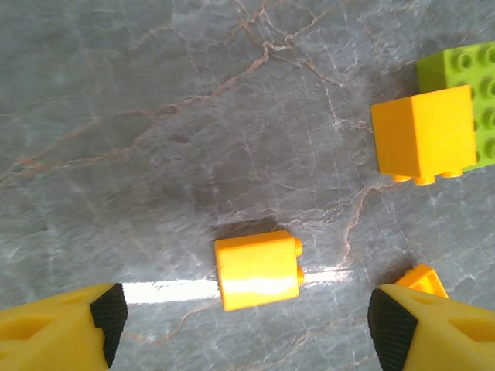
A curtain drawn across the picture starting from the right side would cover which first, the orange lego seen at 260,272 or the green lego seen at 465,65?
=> the green lego
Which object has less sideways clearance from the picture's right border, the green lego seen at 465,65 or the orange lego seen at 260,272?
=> the green lego
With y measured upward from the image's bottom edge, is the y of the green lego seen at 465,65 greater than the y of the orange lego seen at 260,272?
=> yes
